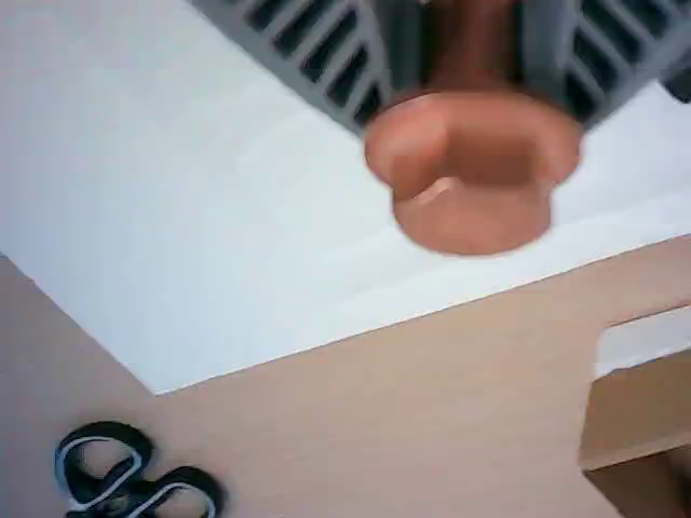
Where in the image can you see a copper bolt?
(472, 174)

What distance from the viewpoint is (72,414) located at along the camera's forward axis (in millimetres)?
231
